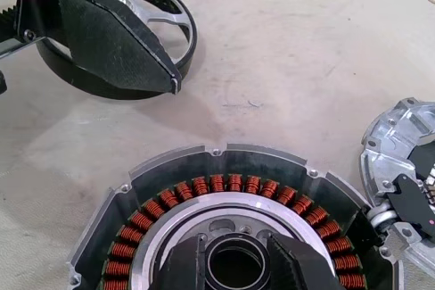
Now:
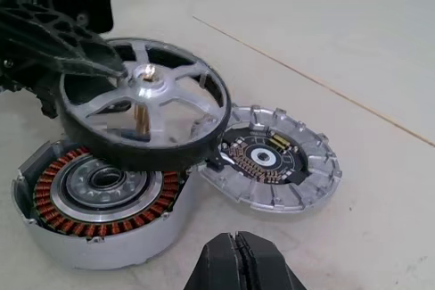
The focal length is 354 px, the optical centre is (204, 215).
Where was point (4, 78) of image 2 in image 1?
moved
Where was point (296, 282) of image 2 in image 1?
on the gripper
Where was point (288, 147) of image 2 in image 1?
out of view
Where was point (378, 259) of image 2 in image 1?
out of view
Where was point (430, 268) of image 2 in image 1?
out of view
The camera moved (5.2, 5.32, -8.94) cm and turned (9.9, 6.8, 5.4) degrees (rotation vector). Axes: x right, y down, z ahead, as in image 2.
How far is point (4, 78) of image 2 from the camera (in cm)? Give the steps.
In image 1: it moved, so can't triangulate
Depth ≈ 17.6 cm
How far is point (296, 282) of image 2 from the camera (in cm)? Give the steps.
In image 1: it moves with the camera, so can't triangulate
Depth ≈ 7.3 cm
